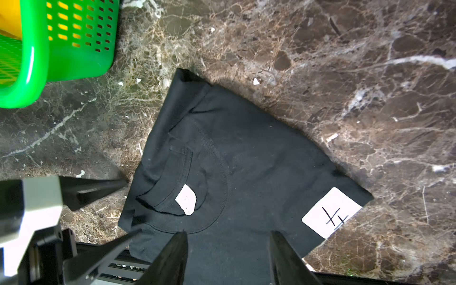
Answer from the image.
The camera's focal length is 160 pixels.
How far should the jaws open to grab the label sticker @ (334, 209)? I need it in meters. 0.033 m
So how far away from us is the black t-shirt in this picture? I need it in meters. 0.183 m
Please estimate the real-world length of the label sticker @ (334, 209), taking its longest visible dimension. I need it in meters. 0.049 m
